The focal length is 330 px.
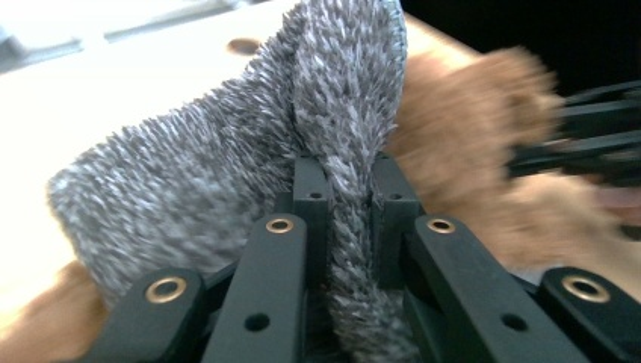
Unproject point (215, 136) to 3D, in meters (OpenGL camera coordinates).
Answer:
(-0.041, 0.018, -0.128)

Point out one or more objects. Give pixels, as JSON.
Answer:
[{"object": "bear", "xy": [467, 114]}]

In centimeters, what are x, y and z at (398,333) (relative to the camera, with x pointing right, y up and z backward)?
(2.0, -4.0, -8.6)

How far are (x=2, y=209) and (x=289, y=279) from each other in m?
0.294

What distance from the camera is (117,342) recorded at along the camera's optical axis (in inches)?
1.93

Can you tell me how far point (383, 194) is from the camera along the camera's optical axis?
86 mm

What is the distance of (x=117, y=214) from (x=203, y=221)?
2.8 cm

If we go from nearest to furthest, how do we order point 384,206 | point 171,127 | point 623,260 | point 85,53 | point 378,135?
point 384,206 → point 378,135 → point 171,127 → point 623,260 → point 85,53

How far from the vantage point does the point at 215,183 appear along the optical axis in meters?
0.121

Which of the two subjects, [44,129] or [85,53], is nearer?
[44,129]

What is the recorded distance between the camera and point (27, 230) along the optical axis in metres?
0.235

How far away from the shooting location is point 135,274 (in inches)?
4.16

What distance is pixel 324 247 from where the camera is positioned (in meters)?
0.086

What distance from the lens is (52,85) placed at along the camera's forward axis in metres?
0.331

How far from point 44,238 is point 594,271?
0.418 m

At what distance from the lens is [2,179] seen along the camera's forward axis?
0.848ft

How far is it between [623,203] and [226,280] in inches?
9.42

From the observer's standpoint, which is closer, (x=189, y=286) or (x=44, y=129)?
(x=189, y=286)
